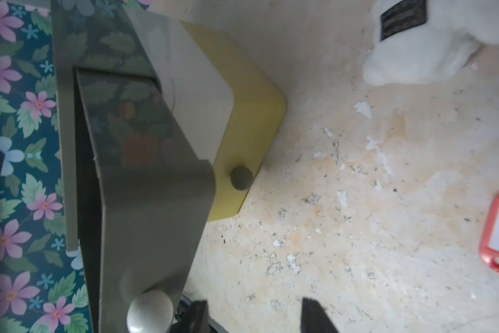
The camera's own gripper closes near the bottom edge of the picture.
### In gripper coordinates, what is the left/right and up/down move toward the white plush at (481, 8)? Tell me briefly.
The gripper should go 12.0 cm right and 9.6 cm up.

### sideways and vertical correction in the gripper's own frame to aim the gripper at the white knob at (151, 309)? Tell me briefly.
Move 6.2 cm left and 6.2 cm down.

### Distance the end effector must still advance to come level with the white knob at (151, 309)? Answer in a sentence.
For the fingertips to be even with the white knob at (151, 309), the arm must advance 4.8 cm.

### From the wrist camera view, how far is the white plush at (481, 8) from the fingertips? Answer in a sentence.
The white plush at (481, 8) lies roughly 17.9 cm from the fingertips.

